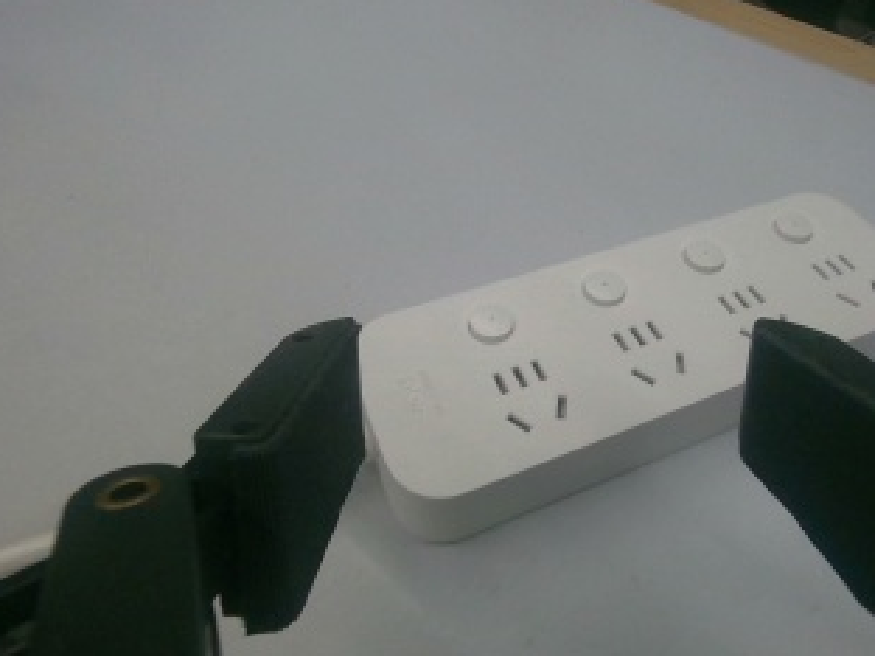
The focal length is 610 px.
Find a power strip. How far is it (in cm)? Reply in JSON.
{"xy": [556, 374], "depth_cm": 18.5}
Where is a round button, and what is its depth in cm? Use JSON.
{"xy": [601, 287], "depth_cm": 20.6}
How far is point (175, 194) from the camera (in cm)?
28.0
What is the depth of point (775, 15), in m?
0.43
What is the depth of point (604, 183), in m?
0.29
